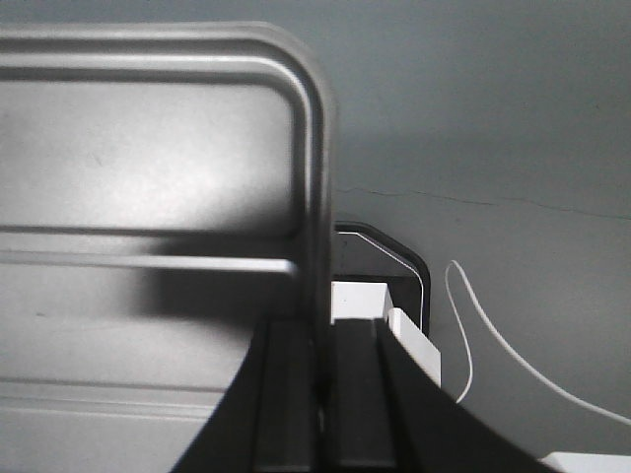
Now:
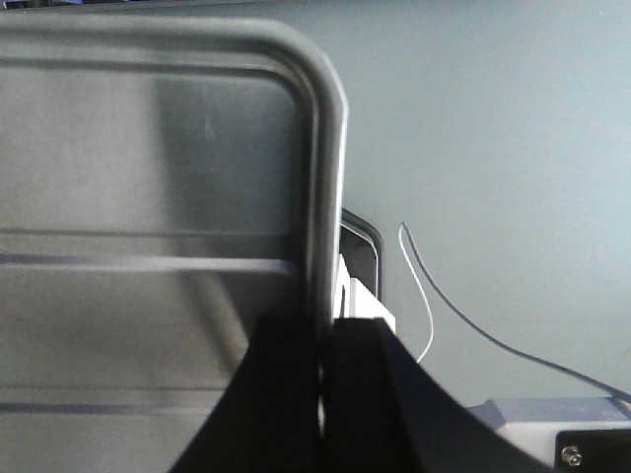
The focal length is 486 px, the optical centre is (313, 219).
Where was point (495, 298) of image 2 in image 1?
[559, 344]
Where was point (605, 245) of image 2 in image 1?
out of view
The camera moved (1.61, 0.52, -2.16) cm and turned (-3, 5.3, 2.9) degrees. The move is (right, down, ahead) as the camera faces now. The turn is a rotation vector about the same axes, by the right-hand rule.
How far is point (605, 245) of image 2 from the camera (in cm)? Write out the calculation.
In image 1: out of view, so can't triangulate
Depth ≈ 101.7 cm
